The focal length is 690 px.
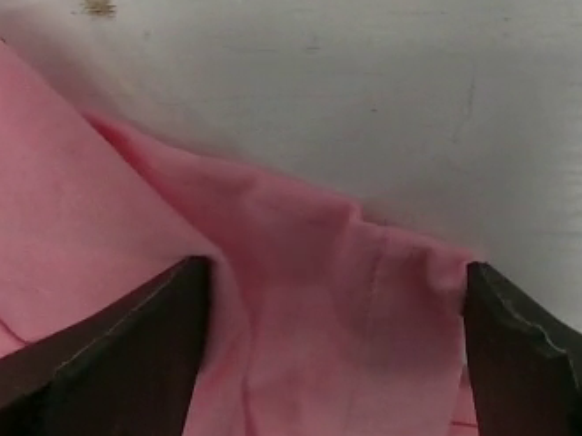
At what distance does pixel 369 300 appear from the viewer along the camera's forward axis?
0.15 meters

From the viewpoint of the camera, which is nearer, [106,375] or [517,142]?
[106,375]

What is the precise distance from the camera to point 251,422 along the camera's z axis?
0.525 feet

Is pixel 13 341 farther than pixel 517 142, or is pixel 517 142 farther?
pixel 13 341

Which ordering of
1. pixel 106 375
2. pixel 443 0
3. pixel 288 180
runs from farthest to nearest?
pixel 288 180 → pixel 443 0 → pixel 106 375

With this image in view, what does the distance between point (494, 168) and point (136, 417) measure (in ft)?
0.26

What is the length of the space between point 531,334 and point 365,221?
52 millimetres

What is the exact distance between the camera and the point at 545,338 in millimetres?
99

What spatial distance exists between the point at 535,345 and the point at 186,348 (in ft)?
0.22

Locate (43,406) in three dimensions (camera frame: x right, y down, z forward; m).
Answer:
(-0.027, 0.020, 0.078)

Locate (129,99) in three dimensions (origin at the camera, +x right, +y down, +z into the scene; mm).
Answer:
(-33, -25, 148)

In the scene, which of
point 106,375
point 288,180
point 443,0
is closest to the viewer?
point 106,375

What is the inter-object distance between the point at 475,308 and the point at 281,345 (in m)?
0.04

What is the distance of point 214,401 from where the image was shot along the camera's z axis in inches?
6.19

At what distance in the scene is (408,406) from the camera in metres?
0.15

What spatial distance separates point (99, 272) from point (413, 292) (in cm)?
6.7

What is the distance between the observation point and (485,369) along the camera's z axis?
123mm

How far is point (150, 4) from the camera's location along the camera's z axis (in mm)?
138

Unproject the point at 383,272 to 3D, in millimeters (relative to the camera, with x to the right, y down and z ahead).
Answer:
(20, 11, 144)

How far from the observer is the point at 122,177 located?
0.14 m

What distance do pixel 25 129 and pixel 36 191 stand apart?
0.01m

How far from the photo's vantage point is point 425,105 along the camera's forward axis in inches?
5.23
